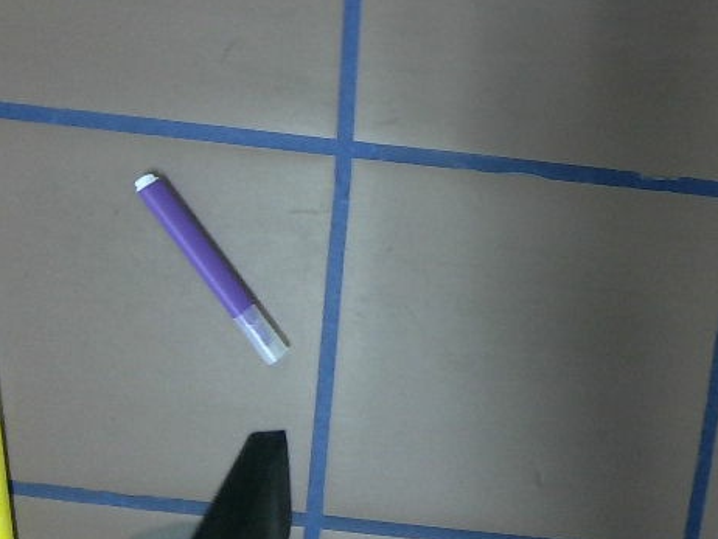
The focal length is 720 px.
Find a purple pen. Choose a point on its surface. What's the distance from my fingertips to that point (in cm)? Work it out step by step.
Where the fingertips would meet: pixel (504, 442), depth ≈ 16.0 cm
Purple pen: pixel (162, 201), depth ≈ 42.2 cm
Ahead = object depth − fingertip depth = 42.2 − 16.0 = 26.2 cm
Right of the fingertips ≈ -18.0 cm
Down from the fingertips ≈ -4.8 cm
Total distance = √(ahead² + right² + down²) = √(26.2² + (-18.0)² + (-4.8)²) = 32.1 cm
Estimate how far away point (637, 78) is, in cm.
42.3
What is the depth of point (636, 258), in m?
0.438
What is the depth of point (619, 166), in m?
0.430
